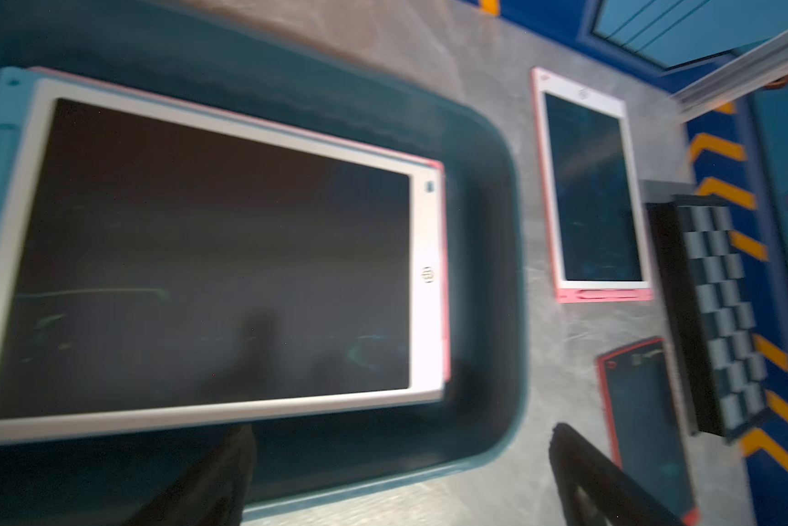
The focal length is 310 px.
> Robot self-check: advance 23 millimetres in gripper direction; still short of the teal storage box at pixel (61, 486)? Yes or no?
Yes.
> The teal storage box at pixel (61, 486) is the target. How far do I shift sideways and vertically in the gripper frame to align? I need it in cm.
Shift 18.4 centimetres to the left and 8.5 centimetres down.
